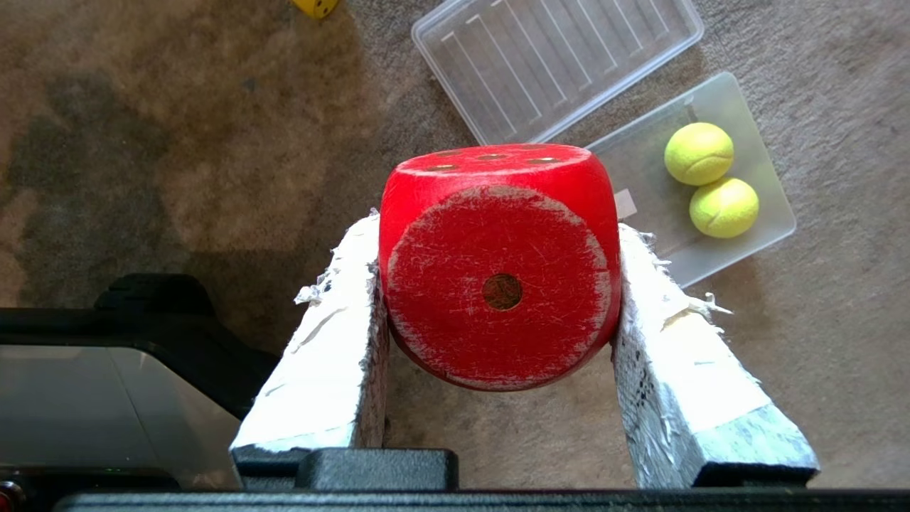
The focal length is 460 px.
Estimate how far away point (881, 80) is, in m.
0.510
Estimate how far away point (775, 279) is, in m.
0.552
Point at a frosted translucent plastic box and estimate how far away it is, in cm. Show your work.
Location: (655, 196)
Edges: (658, 107), (735, 262)
Apparent span = √((735 − 658)² + (262 − 107)²) = 173 px
Physical span ≈ 18.7 cm
Distance = focal length × physical span ÷ apparent span = 460 × 18.7 ÷ 173 = 49.7 cm
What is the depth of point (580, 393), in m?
0.575
